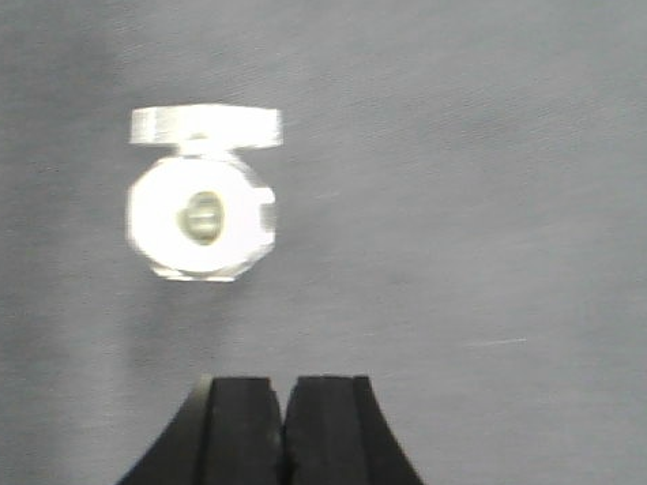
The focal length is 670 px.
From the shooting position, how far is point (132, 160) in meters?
0.283

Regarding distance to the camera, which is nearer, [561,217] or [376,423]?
[376,423]

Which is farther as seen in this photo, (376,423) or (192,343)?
(192,343)

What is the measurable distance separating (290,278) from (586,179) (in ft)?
0.425

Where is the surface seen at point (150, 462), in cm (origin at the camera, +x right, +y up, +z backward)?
(-2.1, -2.7, -8.1)

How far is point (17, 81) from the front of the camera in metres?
0.277

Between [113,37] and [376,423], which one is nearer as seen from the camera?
[376,423]

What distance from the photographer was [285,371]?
28.6 centimetres

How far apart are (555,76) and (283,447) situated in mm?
244

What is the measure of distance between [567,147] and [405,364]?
0.113 meters

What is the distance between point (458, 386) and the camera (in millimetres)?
287

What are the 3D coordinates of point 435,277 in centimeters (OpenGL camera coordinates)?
(4.7, -1.5, -28.8)

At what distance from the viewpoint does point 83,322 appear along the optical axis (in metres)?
0.282

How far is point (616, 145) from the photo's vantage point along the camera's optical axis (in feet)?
0.954

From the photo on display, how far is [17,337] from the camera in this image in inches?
11.03

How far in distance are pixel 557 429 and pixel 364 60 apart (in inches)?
6.81

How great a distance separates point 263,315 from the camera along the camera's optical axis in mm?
284

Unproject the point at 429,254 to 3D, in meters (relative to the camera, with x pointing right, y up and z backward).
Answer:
(0.045, -0.005, -0.288)

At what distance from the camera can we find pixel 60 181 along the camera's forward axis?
0.920ft

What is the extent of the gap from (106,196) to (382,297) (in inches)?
4.92

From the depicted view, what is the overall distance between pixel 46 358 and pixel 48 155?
0.285 ft
